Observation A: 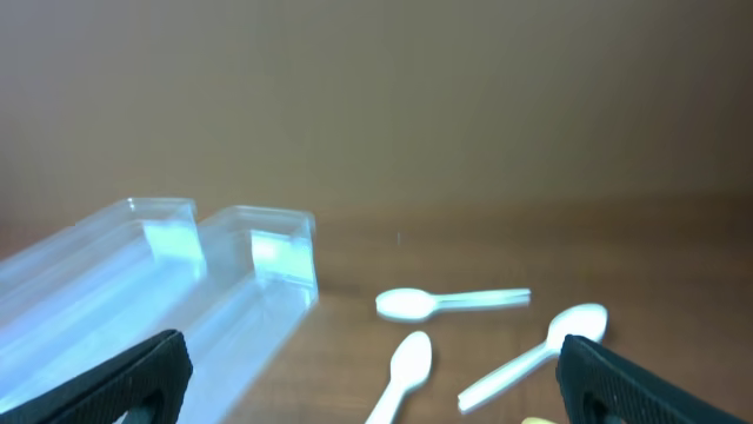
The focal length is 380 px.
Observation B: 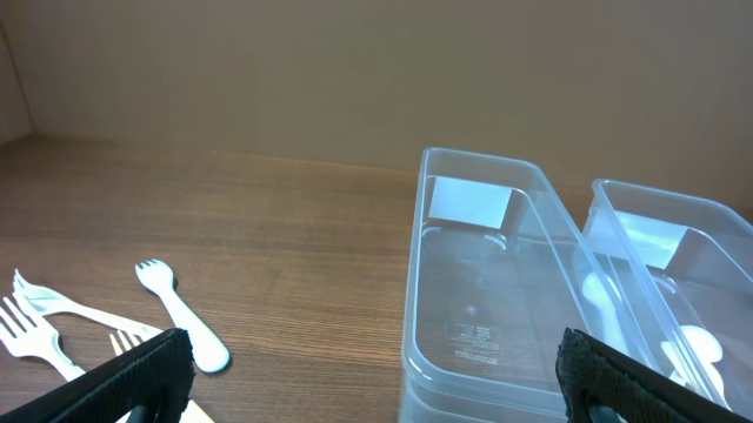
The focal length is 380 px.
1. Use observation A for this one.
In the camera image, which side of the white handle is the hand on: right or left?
left
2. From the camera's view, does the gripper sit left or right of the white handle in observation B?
right
